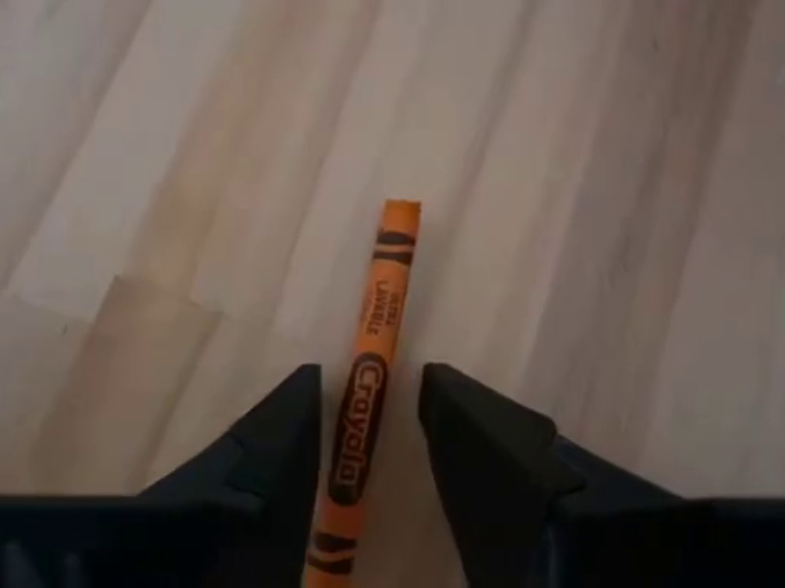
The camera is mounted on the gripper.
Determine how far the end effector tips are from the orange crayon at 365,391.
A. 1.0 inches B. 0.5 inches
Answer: B.
